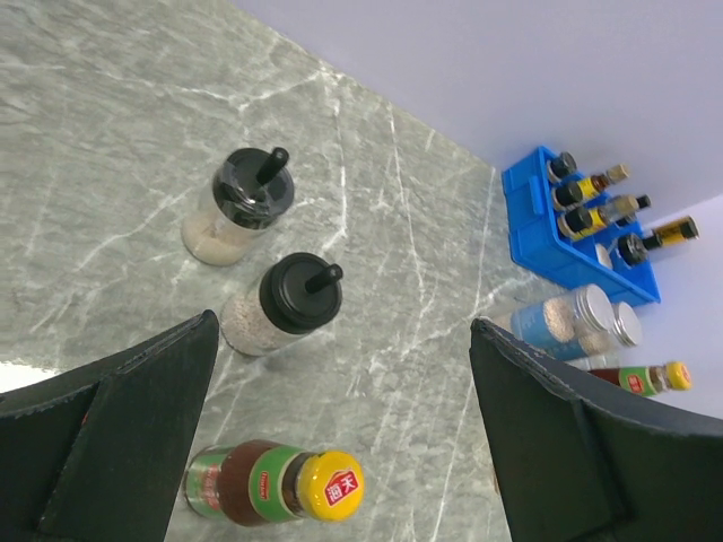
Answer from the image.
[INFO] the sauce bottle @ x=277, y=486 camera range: 232 millimeters
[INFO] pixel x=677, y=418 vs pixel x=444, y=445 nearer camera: pixel x=677, y=418
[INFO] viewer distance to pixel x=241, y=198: 333 millimeters
